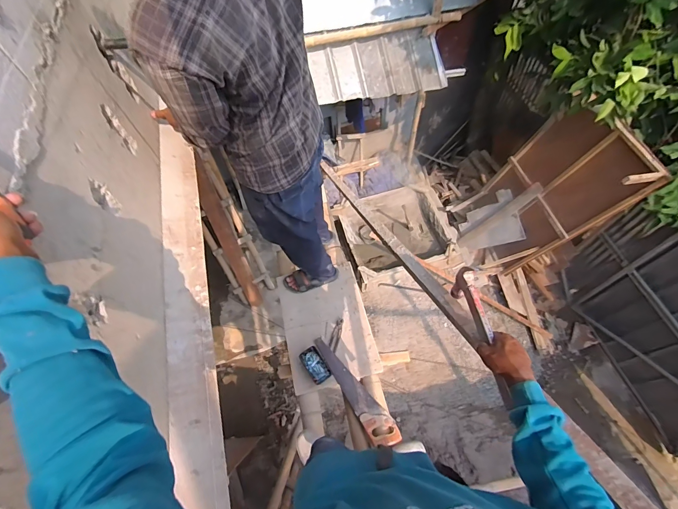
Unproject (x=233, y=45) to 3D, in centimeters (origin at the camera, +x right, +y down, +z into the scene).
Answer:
(-19.0, -37.8, 58.6)

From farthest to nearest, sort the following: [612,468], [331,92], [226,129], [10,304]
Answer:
[331,92], [226,129], [612,468], [10,304]

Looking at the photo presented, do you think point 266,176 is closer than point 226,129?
No

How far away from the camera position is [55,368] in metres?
0.317

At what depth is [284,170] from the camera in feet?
2.934

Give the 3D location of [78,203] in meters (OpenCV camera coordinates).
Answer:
(-0.455, -0.090, 0.575)

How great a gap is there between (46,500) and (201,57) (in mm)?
612

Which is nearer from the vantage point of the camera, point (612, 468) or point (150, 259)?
point (612, 468)

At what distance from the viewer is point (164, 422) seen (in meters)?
0.655

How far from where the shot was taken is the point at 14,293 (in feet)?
1.032

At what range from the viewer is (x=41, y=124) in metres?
0.544

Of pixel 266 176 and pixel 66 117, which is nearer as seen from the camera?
pixel 66 117

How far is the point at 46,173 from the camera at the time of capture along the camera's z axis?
523mm

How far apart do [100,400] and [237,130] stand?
619 mm

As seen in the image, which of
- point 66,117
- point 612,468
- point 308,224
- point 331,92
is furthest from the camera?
point 331,92

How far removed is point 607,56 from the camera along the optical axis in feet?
6.801

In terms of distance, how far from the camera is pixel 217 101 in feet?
2.119

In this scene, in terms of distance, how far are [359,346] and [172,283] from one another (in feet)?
2.773

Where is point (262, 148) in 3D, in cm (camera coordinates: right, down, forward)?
(-19.2, -26.7, 81.8)

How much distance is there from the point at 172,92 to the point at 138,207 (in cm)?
30.9

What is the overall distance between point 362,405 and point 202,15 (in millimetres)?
1275

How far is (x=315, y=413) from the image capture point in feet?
4.148

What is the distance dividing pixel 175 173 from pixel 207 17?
0.543 meters
